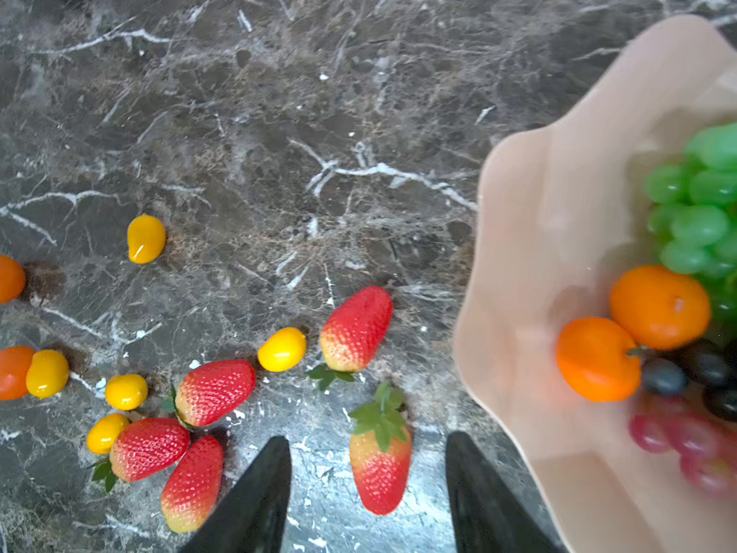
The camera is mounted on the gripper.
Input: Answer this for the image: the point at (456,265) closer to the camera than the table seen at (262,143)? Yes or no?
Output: Yes
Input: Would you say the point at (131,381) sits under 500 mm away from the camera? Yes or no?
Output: Yes
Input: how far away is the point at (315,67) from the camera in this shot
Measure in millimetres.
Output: I'd estimate 266 mm.
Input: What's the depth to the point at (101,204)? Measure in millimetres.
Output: I'd estimate 307 mm.
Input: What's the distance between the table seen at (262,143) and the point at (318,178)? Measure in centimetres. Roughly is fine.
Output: roughly 6 cm
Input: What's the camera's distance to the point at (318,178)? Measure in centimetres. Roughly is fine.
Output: I'd estimate 25 cm.
